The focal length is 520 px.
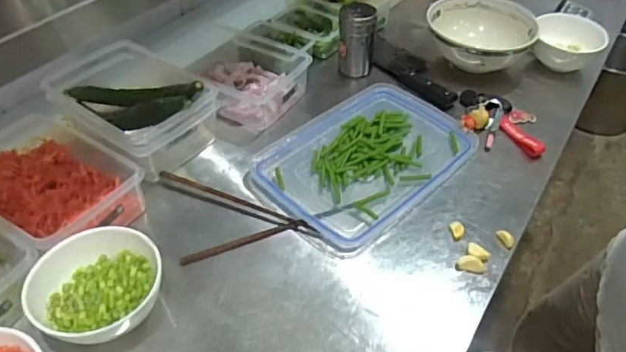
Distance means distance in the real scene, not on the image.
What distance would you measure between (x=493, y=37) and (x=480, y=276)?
0.524 m

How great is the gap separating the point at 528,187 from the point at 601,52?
38.8 centimetres

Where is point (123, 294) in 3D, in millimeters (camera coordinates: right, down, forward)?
(-206, 130, 590)

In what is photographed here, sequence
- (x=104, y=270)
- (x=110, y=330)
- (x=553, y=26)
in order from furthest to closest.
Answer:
(x=553, y=26), (x=104, y=270), (x=110, y=330)

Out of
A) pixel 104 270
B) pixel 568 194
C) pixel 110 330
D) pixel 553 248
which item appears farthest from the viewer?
pixel 568 194

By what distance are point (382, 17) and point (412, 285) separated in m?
0.643

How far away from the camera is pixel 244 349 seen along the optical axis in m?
0.584

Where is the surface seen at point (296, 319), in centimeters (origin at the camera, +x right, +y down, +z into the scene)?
(-1.8, 16.7, 60.5)

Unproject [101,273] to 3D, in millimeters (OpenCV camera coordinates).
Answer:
(-241, 112, 617)

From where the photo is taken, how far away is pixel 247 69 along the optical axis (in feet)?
3.058

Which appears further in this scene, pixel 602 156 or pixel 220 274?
pixel 602 156

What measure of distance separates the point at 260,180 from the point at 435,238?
0.264m

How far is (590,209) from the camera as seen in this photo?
1840 millimetres

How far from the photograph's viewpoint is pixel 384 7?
41.84 inches

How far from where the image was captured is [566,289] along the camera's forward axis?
829 millimetres

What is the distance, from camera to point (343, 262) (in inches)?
25.69

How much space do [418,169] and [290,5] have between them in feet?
1.675

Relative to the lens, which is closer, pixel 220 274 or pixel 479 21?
pixel 220 274

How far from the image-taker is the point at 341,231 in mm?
686

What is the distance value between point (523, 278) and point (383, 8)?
1.008m

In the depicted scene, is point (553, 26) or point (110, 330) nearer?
point (110, 330)

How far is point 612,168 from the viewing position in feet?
6.461

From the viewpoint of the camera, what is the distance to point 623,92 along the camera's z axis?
2.067 metres
